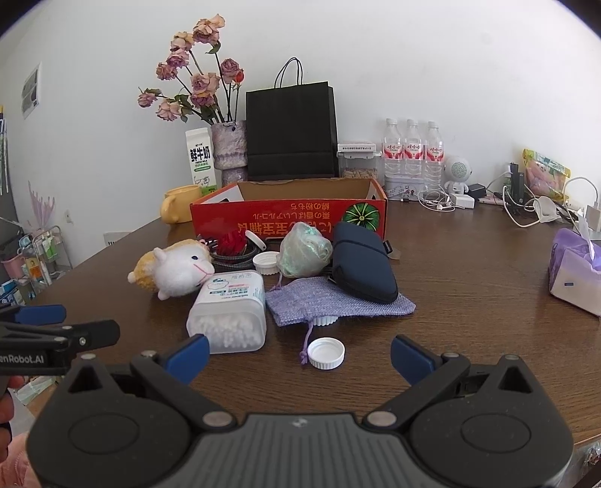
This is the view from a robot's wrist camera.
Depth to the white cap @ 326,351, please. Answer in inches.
about 8.7 in
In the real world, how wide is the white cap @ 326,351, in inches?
about 1.2 in
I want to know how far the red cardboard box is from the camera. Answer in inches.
about 17.0 in
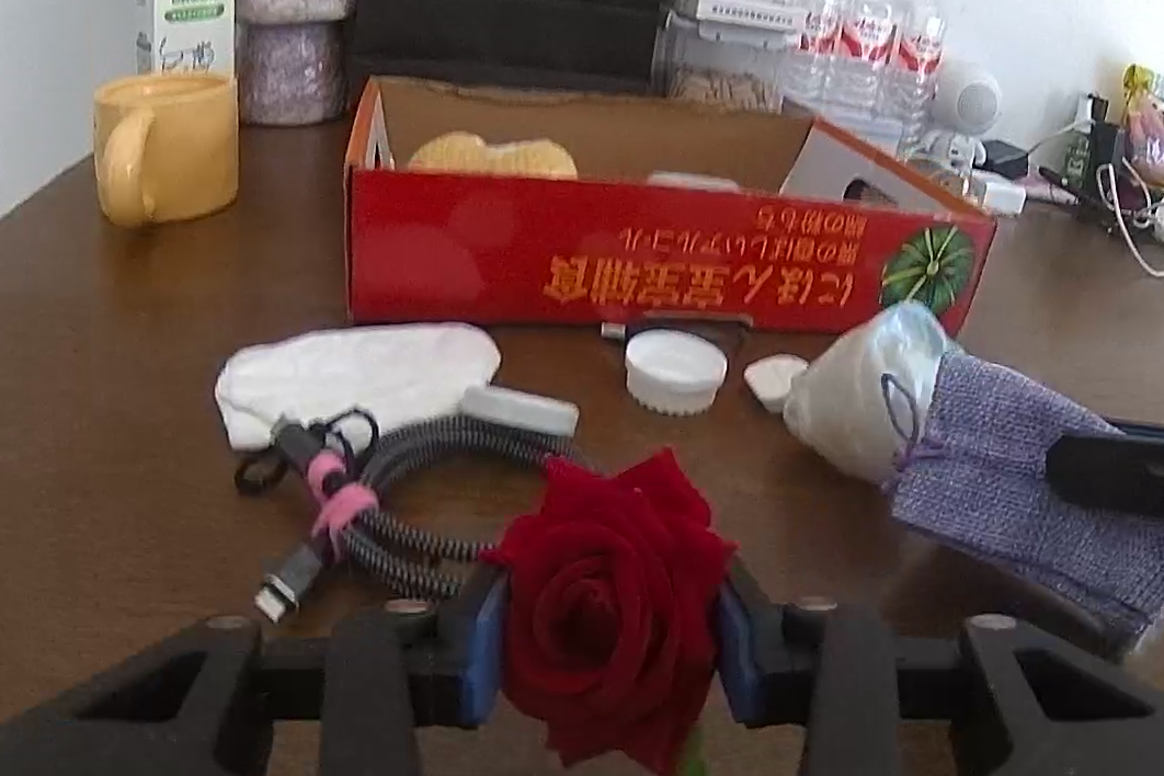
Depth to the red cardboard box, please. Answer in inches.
about 14.9 in
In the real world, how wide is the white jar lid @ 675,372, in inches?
about 1.6 in
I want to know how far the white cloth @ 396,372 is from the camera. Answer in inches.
about 11.8 in
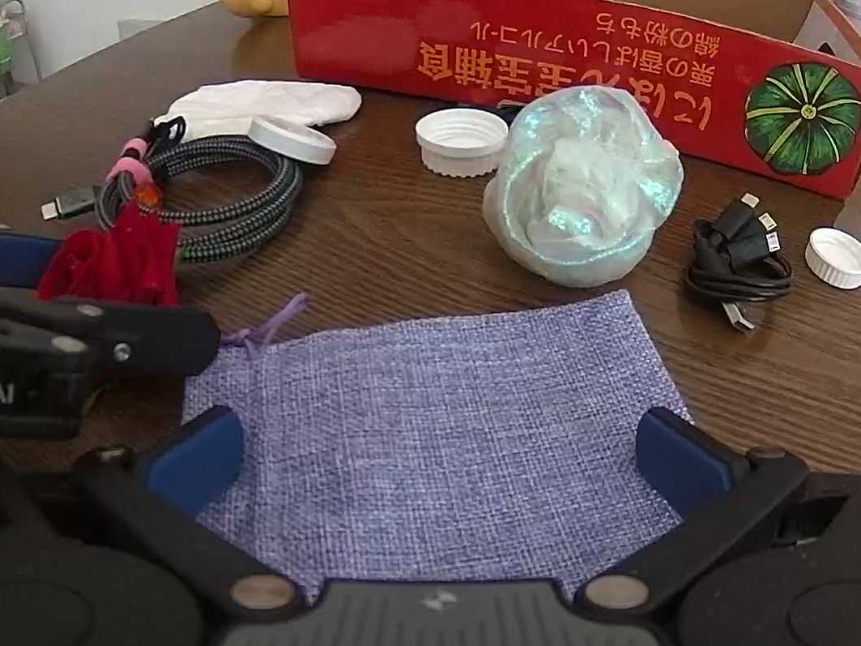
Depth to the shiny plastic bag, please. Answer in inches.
about 7.0 in
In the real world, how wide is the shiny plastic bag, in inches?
about 2.1 in
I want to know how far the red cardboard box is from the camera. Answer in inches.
about 9.5 in
